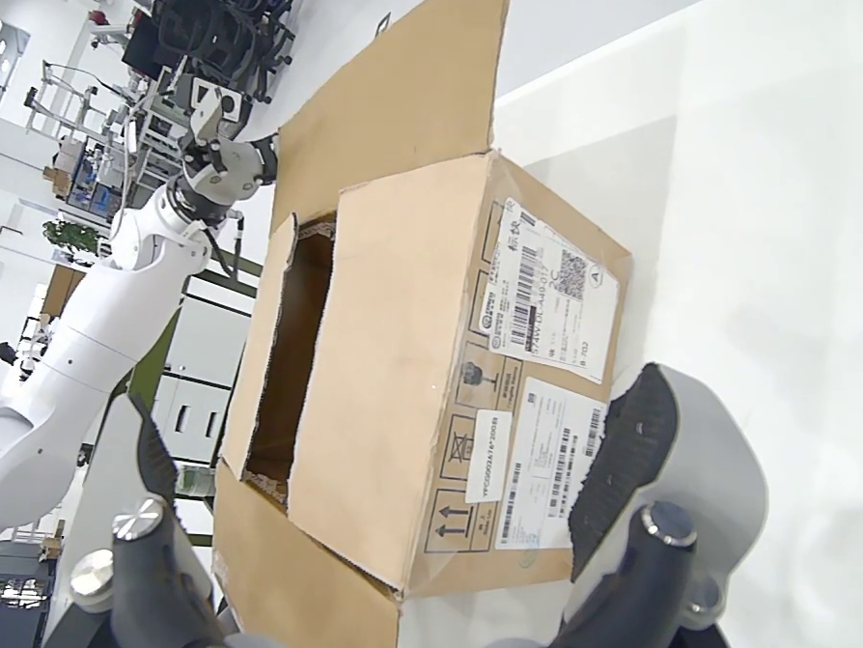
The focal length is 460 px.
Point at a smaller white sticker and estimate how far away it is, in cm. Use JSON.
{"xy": [489, 452], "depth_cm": 24.6}
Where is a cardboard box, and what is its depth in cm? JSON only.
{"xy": [421, 399], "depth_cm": 23.7}
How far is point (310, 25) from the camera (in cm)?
334.9
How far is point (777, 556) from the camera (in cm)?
22.6
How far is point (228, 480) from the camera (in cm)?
43.6
